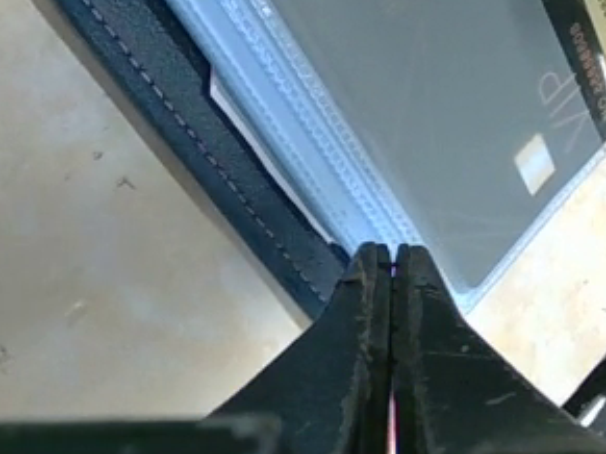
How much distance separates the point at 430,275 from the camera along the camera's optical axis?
128 mm

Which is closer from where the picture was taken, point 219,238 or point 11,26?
point 11,26

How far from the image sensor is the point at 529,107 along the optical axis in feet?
0.563

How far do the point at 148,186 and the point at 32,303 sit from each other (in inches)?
0.96

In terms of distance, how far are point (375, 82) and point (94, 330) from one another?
61 mm

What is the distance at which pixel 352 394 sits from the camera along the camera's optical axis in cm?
8.8

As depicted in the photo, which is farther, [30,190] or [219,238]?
[219,238]

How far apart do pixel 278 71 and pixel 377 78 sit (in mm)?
19

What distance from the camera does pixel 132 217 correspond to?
5.73 inches

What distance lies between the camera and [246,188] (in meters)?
0.149

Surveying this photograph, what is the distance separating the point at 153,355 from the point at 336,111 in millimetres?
50

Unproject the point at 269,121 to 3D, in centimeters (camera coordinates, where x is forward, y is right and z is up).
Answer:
(14.4, -0.5, 1.7)

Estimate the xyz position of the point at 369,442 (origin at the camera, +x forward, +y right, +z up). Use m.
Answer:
(0.075, 0.006, -0.018)

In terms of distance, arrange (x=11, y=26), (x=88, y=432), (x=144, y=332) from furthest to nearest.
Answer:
(x=144, y=332) → (x=11, y=26) → (x=88, y=432)

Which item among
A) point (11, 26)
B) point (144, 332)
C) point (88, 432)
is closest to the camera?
point (88, 432)

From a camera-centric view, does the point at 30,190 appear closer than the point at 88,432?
No

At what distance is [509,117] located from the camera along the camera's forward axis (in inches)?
6.67

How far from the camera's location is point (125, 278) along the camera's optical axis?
0.485 ft

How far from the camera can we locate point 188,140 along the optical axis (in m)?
0.142

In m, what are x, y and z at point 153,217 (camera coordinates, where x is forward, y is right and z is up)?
(0.147, -0.024, 0.002)

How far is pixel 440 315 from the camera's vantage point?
4.37 inches

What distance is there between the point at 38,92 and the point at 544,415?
0.087m

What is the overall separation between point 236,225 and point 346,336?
52 millimetres
